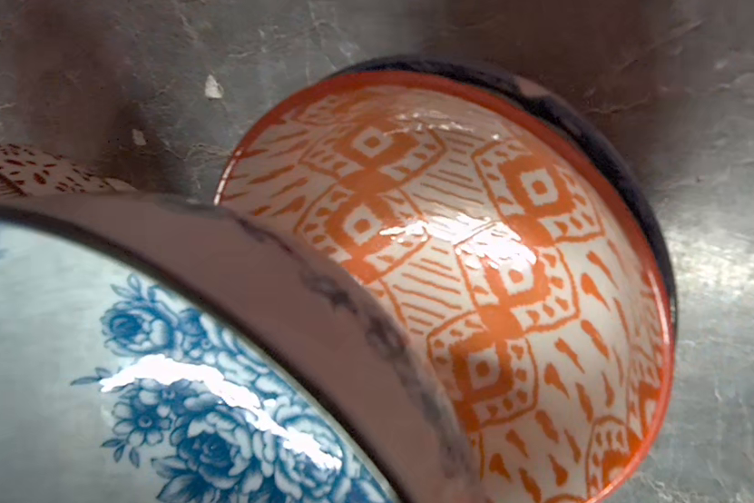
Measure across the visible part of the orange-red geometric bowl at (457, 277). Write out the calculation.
Actual span ≈ 10.3 cm
Edge pixels: (330, 76), (651, 447)
Span in the image = √((651 − 330)² + (447 − 76)²) = 491 px
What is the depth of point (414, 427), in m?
0.078
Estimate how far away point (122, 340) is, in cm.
12.8
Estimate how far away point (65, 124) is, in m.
0.262
